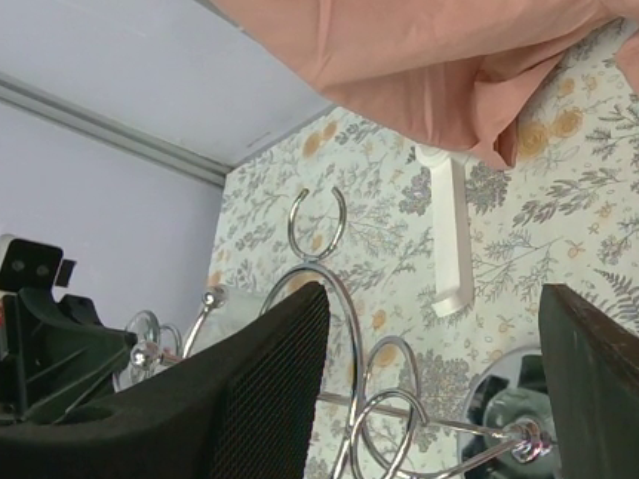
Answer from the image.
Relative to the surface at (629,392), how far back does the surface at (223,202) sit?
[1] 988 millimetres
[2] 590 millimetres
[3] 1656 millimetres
1
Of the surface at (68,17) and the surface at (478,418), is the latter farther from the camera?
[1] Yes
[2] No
2
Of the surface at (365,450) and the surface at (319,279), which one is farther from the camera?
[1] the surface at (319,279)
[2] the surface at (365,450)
1
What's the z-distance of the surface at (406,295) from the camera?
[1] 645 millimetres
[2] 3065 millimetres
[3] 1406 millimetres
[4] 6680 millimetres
1
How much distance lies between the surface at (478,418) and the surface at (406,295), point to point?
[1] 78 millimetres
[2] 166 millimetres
2
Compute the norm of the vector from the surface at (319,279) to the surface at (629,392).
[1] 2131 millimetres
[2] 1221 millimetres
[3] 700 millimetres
3
